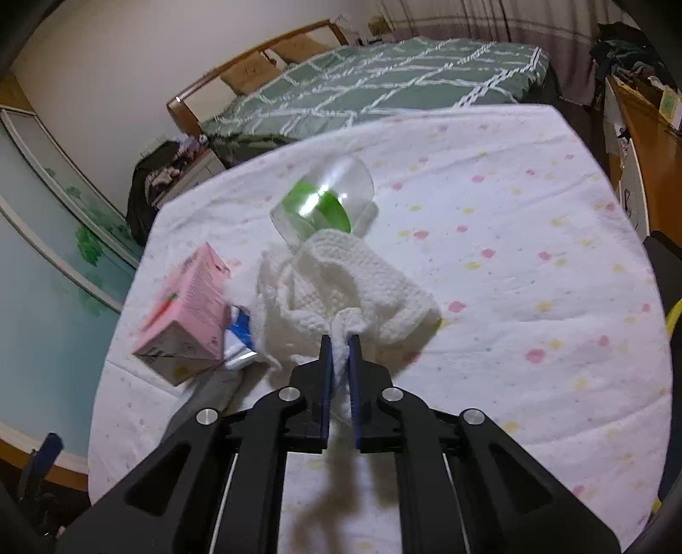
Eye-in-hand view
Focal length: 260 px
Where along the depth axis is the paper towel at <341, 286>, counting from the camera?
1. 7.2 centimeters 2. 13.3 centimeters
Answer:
2. 13.3 centimeters
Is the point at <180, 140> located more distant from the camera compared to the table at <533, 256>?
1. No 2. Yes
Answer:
2. Yes
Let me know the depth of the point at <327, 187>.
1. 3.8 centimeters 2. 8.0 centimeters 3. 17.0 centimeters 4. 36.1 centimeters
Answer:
3. 17.0 centimeters
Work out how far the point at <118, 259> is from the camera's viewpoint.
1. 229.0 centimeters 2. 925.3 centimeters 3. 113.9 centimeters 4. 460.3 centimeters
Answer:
3. 113.9 centimeters
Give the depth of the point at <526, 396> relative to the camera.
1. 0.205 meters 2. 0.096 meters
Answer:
2. 0.096 meters
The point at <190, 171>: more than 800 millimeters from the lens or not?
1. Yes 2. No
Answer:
1. Yes
